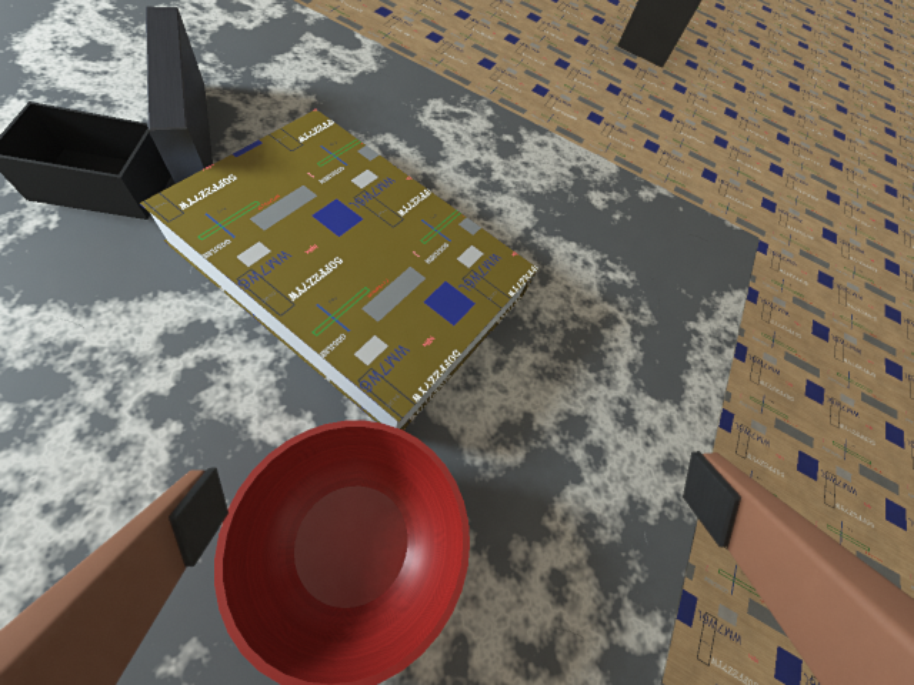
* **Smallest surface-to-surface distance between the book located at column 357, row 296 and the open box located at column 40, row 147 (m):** 0.02
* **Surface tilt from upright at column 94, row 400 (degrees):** 90
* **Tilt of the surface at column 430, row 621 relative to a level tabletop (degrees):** 70
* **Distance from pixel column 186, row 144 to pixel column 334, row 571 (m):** 0.24
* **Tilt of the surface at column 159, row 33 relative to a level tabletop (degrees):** 0
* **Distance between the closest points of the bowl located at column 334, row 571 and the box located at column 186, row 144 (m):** 0.18
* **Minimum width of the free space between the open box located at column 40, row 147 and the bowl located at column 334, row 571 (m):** 0.18
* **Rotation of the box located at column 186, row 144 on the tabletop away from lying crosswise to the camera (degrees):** 72
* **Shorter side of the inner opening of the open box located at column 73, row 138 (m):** 0.04
